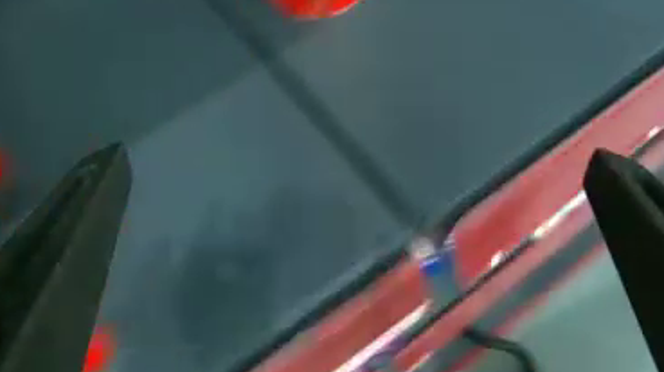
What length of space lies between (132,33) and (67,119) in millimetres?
67

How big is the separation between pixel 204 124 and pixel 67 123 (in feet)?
0.261

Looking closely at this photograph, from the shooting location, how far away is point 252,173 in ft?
1.021

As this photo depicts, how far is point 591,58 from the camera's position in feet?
1.089

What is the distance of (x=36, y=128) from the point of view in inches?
13.02

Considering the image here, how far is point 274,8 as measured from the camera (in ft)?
1.180

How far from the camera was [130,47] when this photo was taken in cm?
35.3

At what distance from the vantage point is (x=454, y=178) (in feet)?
0.996

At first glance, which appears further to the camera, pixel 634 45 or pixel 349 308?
pixel 634 45

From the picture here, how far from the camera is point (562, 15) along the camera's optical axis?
0.346 meters

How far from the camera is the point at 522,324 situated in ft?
3.778

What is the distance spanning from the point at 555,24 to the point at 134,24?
0.822ft

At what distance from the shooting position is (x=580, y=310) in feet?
3.847

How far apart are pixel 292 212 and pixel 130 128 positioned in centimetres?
10.7

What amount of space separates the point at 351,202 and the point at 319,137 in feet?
0.138

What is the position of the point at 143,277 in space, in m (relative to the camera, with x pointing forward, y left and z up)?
(0.288, 0.093, -0.046)

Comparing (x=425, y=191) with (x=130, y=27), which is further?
(x=130, y=27)

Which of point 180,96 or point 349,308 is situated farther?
point 180,96

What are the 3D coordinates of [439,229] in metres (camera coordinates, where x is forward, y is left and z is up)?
(0.293, -0.054, -0.022)

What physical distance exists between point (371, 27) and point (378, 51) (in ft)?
0.059

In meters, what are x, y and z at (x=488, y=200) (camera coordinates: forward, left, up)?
(0.300, -0.079, -0.008)
